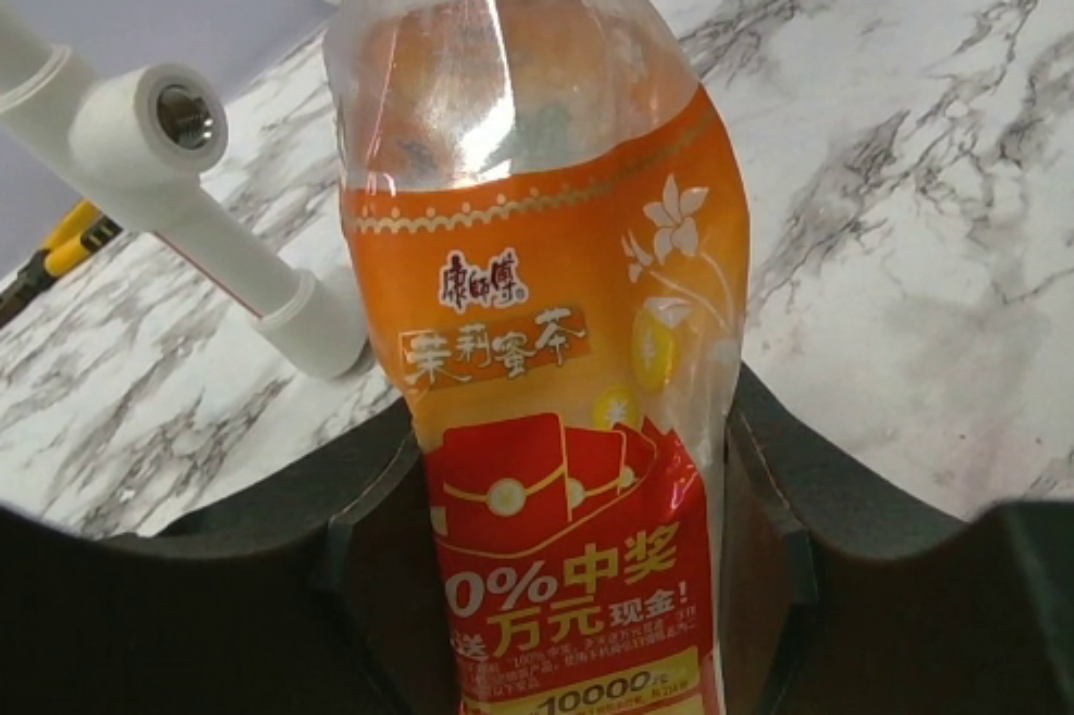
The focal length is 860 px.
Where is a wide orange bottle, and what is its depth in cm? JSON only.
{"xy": [548, 222], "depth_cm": 10.1}
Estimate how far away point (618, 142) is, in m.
0.109
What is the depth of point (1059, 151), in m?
0.321
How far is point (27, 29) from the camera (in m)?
0.272
